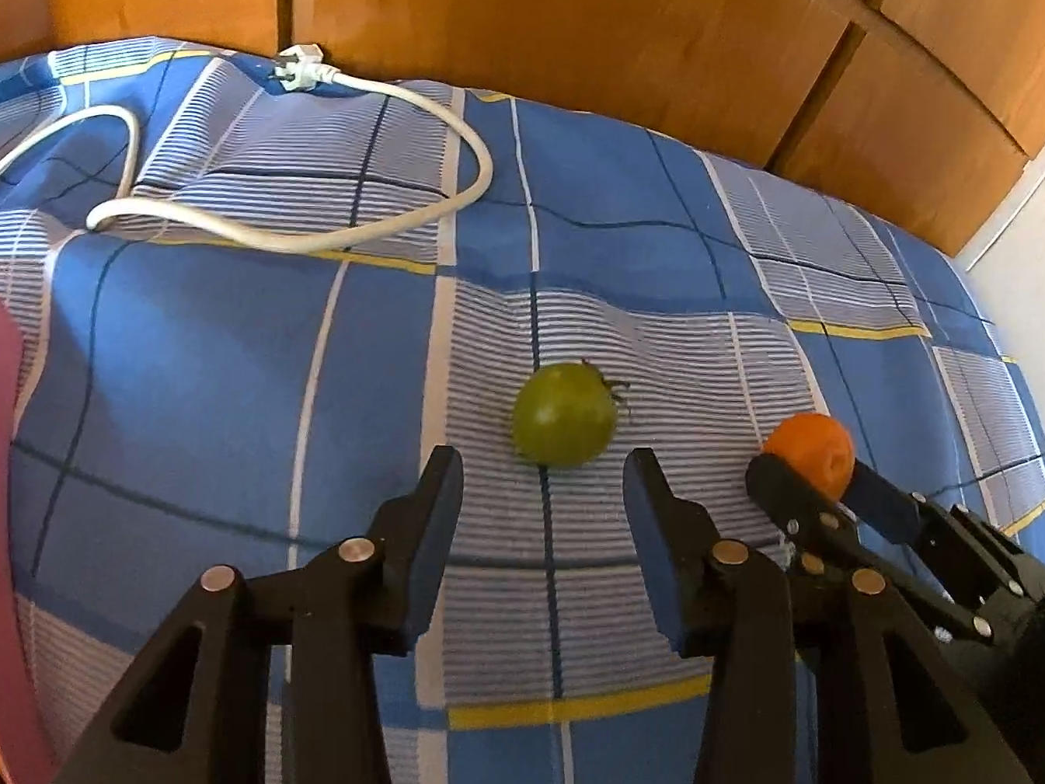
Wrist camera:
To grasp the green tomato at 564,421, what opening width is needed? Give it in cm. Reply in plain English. Width-wise, the green tomato at 564,421 comes in at 3.2 centimetres.
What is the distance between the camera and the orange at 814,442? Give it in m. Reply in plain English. From the lens, the orange at 814,442 is about 0.150 metres away.
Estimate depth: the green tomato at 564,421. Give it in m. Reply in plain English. The distance between the lens and the green tomato at 564,421 is 0.138 metres.
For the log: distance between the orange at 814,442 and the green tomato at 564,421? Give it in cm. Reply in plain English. The distance of the orange at 814,442 from the green tomato at 564,421 is about 9.4 centimetres.
